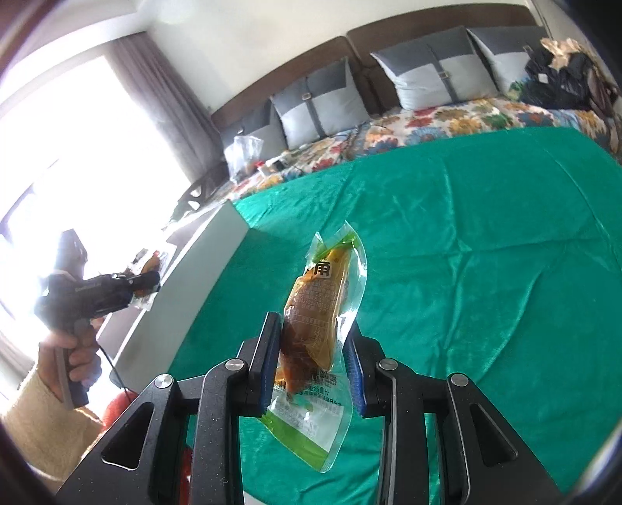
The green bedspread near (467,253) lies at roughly 23.5 centimeters from the camera.
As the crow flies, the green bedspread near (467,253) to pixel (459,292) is 5.7 centimeters.
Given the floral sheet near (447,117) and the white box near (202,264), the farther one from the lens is the floral sheet.
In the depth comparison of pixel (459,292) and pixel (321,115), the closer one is pixel (459,292).
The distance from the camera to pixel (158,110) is 144.6 centimeters.
